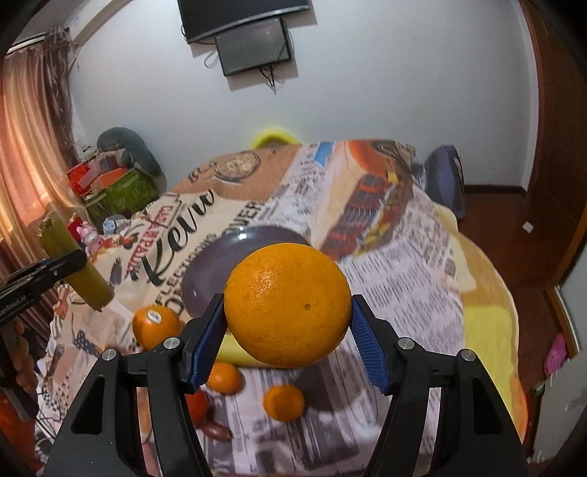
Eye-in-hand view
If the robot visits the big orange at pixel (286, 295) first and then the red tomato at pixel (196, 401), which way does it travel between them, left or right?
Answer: left
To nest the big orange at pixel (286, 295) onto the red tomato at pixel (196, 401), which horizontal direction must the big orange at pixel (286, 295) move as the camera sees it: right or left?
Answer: left
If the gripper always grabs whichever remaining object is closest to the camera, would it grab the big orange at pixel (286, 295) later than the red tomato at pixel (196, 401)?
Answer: no
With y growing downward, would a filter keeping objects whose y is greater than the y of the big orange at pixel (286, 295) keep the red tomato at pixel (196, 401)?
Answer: yes
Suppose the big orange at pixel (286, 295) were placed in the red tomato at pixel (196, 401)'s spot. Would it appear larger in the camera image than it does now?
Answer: no
